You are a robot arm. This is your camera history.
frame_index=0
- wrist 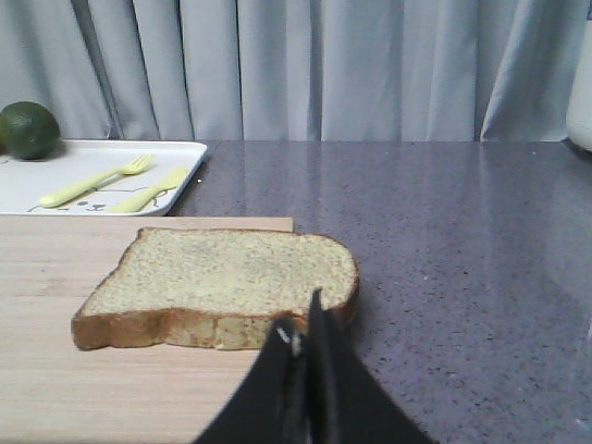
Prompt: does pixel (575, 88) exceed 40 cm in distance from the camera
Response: Yes

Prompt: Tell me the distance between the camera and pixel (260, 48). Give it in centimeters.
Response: 72.5 cm

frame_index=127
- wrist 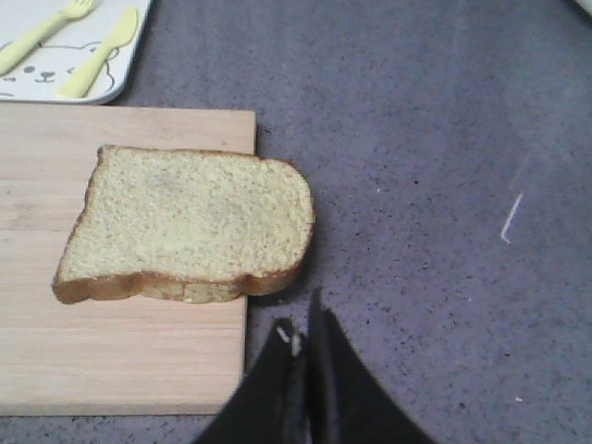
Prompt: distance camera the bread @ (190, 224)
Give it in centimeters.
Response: 32.3 cm

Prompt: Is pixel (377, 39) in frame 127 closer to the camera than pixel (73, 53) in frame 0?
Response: Yes

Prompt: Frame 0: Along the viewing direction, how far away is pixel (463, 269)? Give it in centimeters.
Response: 38.9 cm

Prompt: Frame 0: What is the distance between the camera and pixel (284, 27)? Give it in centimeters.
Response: 73.3 cm

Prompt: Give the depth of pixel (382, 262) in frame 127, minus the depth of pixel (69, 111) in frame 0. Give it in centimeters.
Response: -41.4 cm

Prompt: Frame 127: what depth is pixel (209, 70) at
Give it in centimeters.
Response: 49.3 cm

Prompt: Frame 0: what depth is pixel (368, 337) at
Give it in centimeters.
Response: 30.8 cm

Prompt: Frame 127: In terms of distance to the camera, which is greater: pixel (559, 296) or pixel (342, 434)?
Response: Pixel (559, 296)

